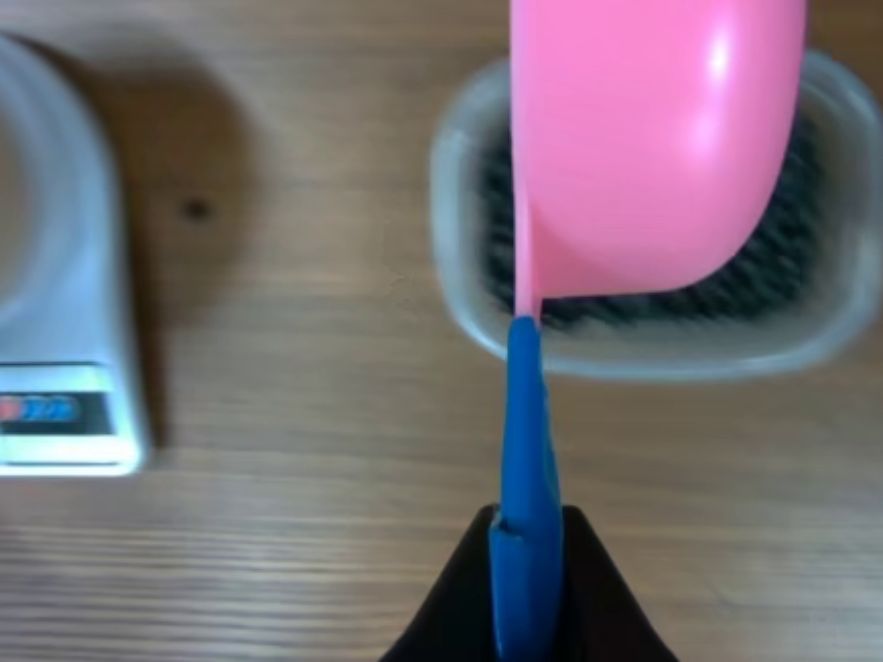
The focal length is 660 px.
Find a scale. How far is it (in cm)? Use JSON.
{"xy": [15, 354], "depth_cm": 31.6}
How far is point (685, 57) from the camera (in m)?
0.093
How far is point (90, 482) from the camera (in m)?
0.349
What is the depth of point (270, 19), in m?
0.308
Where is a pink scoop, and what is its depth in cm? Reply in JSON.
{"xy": [658, 13], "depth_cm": 9.2}
